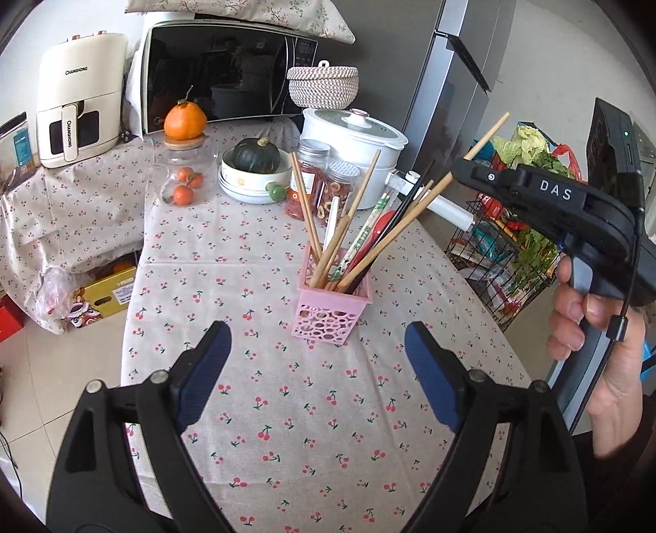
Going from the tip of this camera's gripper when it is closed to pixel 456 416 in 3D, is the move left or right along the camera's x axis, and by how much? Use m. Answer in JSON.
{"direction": "right", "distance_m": 0.045}

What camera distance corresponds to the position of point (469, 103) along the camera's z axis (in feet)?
2.414

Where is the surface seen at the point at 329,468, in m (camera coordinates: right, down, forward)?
(0.013, 0.216, 0.192)

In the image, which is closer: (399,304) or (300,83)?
(399,304)

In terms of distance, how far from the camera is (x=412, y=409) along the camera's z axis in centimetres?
25.5

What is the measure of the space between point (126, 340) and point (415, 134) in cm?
80.2

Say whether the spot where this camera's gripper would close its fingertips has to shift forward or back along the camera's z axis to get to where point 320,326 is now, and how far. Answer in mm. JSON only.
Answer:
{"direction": "forward", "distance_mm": 159}

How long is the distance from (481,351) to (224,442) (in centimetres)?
39.4

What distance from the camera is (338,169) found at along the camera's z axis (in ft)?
1.378

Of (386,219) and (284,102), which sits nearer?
(386,219)

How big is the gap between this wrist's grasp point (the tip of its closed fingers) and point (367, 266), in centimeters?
15.6

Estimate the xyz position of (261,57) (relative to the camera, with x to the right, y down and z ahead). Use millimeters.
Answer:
(-133, -484, 455)

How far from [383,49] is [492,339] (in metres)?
0.811

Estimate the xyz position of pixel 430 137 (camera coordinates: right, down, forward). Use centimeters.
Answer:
(34.2, -36.3, 64.4)

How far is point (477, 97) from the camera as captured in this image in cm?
76.8

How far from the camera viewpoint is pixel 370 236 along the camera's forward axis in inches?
11.72

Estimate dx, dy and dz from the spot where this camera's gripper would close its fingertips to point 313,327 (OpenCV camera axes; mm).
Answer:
(-4, 48, 161)

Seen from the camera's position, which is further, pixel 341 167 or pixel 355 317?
pixel 341 167

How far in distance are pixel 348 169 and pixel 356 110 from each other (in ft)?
0.544

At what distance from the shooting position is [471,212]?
0.545 m

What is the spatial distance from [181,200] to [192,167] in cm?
6.7

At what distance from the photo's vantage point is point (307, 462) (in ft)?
0.637

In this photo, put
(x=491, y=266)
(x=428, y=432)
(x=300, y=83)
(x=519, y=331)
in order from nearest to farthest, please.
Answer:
(x=428, y=432), (x=300, y=83), (x=491, y=266), (x=519, y=331)

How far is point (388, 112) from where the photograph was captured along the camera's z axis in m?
0.652

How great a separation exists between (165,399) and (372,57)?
883 mm

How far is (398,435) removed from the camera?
229 mm

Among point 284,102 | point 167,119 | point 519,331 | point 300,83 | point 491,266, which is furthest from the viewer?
point 519,331
